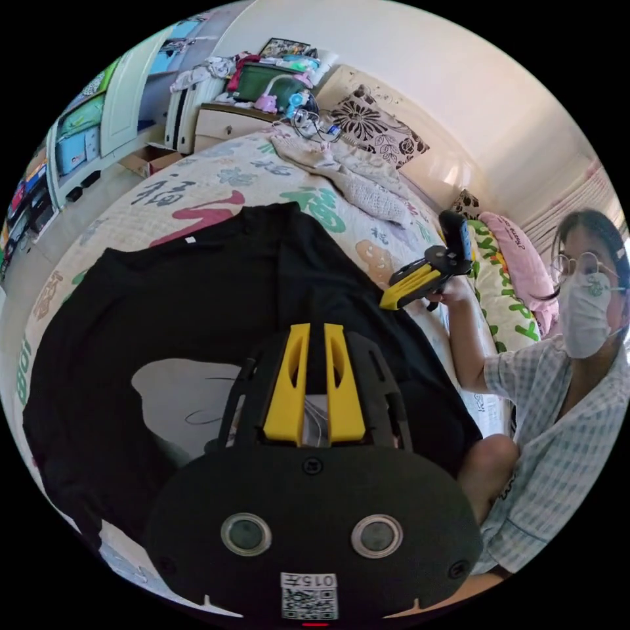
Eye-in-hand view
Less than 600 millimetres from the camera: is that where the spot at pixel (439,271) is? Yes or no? Yes.
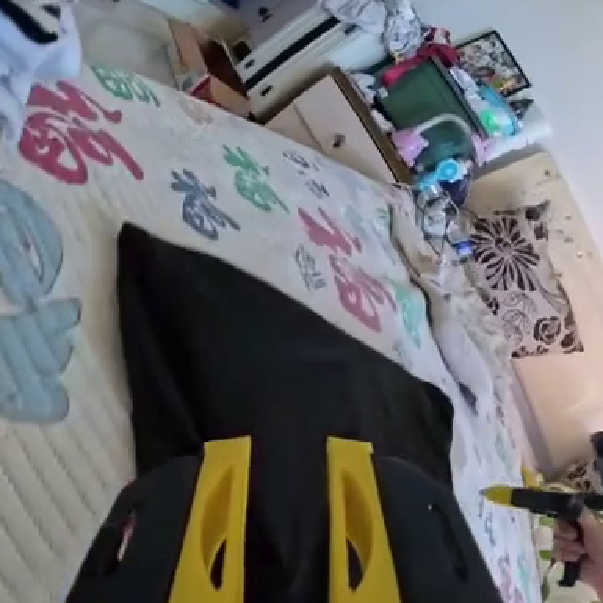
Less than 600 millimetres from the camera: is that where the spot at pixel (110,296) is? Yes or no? Yes.
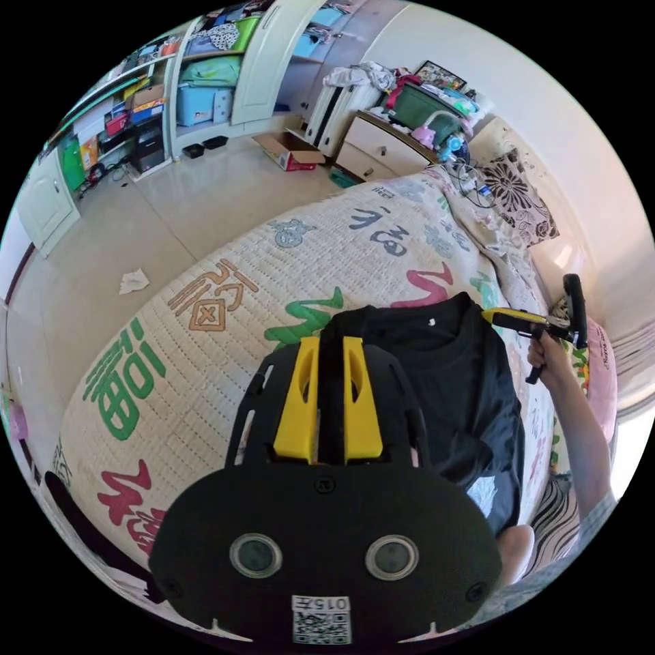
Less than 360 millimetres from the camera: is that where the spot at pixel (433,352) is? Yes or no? Yes.
